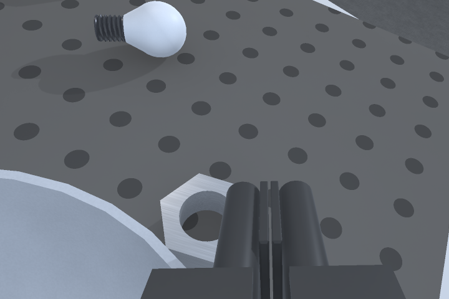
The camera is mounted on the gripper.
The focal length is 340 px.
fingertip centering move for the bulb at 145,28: Left by 7.5 centimetres; up by 3.8 centimetres.
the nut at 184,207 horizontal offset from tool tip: Left by 3.9 centimetres.
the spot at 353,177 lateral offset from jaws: Right by 5.1 centimetres.
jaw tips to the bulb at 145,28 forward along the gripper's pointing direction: 13.6 centimetres.
